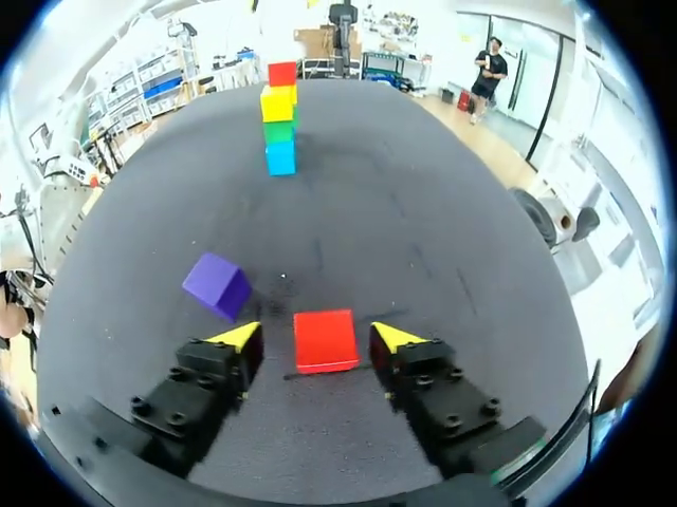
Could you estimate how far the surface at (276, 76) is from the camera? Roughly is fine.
19 cm.
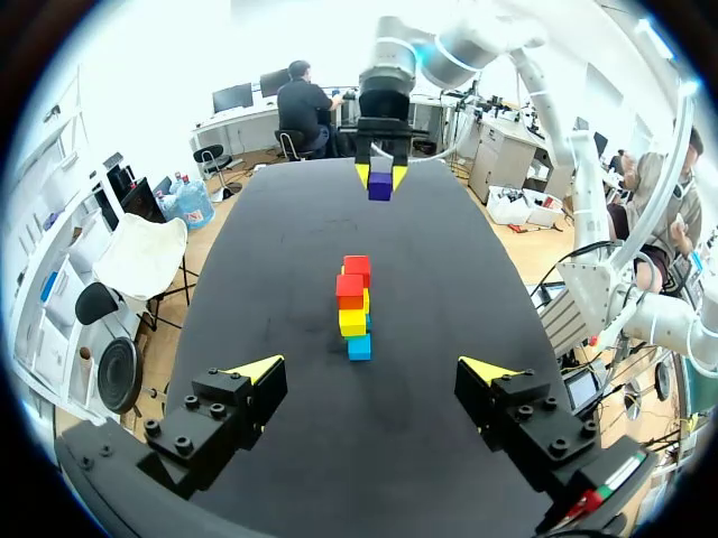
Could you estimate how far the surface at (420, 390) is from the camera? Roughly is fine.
30 cm.
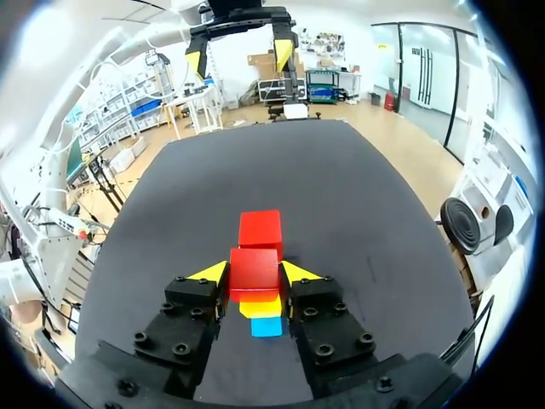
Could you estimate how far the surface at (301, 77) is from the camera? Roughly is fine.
304 cm.
